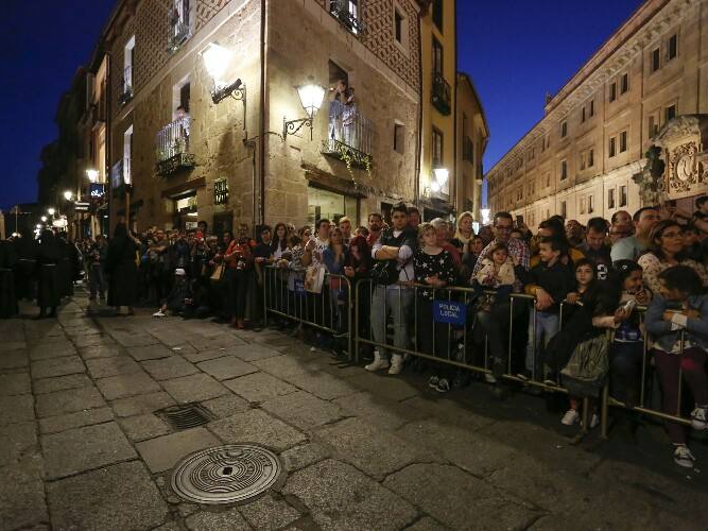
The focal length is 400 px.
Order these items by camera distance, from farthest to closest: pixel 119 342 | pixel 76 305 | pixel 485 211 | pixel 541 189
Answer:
pixel 541 189
pixel 485 211
pixel 76 305
pixel 119 342

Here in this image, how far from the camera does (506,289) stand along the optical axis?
420 cm

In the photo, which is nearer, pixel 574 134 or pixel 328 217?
pixel 328 217

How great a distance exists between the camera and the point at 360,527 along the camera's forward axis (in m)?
2.26

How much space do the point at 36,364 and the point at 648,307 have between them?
6.86 metres

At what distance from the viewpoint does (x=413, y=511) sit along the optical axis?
94.3 inches

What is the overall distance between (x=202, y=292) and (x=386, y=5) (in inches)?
447

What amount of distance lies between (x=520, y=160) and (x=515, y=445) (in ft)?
175

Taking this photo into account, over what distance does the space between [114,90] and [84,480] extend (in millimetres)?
20416

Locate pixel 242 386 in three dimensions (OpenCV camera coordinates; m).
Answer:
(-1.25, 1.35, 4.46)

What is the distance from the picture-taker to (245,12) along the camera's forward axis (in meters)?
9.62

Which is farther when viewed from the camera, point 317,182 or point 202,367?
point 317,182

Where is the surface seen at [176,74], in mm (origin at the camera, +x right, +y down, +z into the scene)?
(-5600, -6013, 12537)

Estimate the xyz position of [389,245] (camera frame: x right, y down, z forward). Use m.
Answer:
(0.45, -0.26, 5.27)

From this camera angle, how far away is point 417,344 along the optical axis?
198 inches

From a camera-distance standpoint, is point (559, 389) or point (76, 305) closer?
point (559, 389)

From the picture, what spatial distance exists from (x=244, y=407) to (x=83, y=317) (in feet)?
22.2

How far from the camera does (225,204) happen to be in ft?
33.9

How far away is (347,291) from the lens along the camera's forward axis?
5683mm

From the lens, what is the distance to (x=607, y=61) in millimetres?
29493

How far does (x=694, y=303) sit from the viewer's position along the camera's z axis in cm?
310

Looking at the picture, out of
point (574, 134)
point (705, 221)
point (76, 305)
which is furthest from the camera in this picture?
point (574, 134)

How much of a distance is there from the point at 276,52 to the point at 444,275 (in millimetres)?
7374
